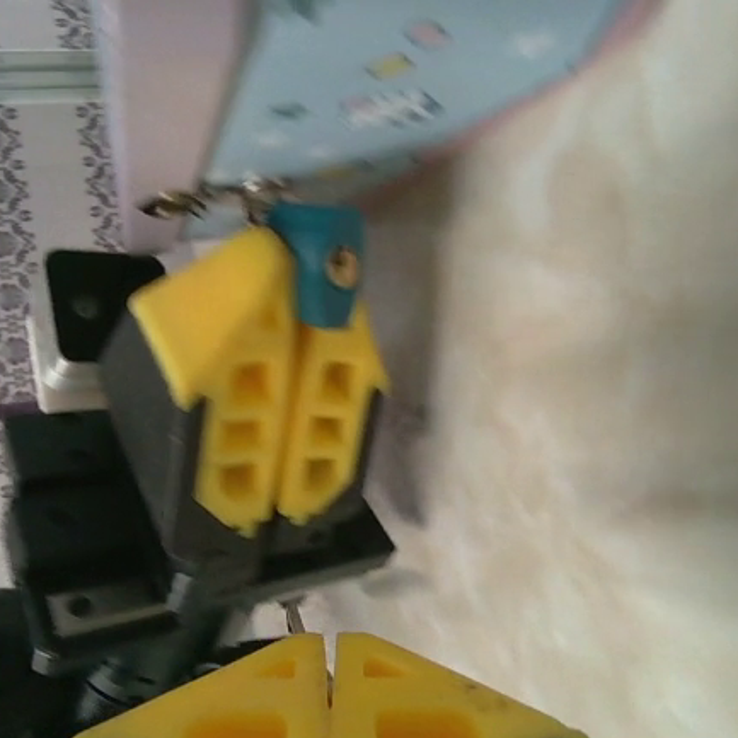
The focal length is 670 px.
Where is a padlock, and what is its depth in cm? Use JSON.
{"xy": [316, 283], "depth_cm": 13.7}
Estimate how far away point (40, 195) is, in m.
0.75
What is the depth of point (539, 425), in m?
0.14
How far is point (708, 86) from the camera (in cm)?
8.7
